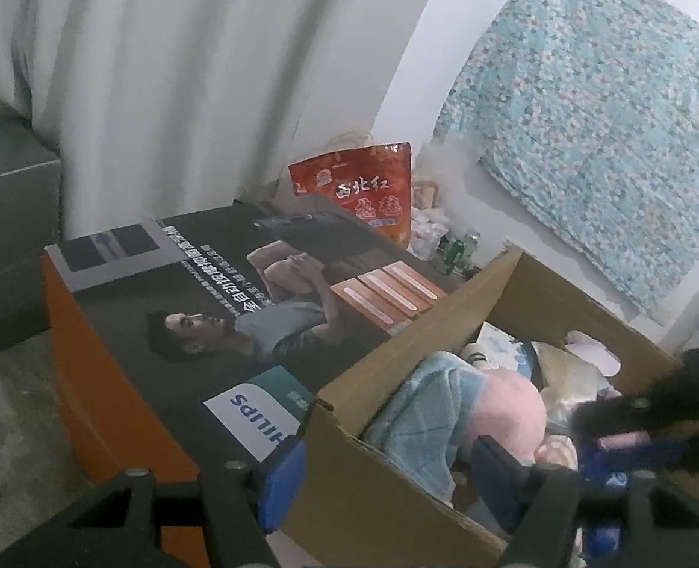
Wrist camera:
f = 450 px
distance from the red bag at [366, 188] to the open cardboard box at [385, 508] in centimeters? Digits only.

131.0

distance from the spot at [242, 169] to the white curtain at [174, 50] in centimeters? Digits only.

53.0

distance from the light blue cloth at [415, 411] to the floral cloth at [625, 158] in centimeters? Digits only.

167.2

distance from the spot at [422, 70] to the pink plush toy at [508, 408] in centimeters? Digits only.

136.4

